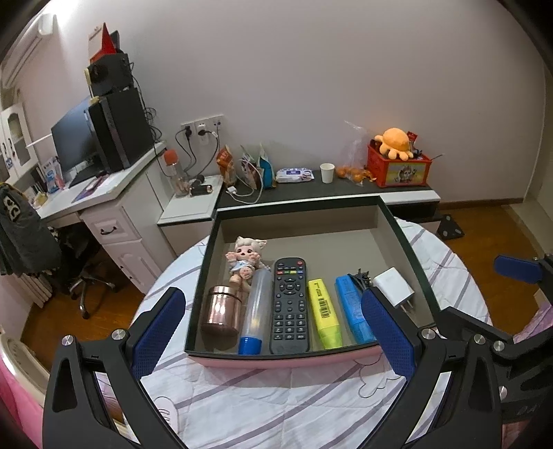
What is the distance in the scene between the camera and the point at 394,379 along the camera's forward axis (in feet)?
0.543

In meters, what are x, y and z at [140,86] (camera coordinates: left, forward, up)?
(0.726, 0.817, 0.778)

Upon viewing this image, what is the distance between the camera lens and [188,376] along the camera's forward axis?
200 mm

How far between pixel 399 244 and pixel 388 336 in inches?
9.26

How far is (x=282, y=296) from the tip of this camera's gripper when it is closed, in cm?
14.3

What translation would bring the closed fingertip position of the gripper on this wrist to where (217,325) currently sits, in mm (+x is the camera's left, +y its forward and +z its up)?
(59, 83, -75)

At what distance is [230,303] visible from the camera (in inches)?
9.32

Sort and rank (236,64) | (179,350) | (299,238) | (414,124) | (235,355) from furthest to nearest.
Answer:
(414,124)
(236,64)
(299,238)
(179,350)
(235,355)

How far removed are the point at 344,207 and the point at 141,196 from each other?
2.853ft

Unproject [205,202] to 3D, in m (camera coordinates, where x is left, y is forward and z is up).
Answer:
(0.320, 1.002, 0.119)

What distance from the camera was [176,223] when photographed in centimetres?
94.4

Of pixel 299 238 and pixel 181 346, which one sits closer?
pixel 181 346

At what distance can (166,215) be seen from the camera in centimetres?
98.6

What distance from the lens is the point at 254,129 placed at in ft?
3.386

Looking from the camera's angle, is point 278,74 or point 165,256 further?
point 165,256

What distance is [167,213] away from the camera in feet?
3.260

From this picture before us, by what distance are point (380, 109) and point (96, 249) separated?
193.9cm

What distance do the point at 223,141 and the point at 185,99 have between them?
32.5cm

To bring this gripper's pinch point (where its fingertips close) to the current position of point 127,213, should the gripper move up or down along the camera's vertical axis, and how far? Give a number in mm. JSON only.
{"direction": "up", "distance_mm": 90}

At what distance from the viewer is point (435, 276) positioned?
0.252 meters

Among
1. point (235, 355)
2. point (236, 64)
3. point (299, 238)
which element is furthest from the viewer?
point (236, 64)

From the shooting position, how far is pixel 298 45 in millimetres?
735

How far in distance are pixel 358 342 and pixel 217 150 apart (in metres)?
1.117

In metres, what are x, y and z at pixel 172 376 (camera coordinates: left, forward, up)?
(0.125, 0.198, -0.188)

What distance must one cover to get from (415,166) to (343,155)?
407 mm

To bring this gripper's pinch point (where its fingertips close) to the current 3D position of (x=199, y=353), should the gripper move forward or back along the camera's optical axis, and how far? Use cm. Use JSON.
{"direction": "forward", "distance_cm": 4.8}

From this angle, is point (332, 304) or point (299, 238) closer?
point (332, 304)
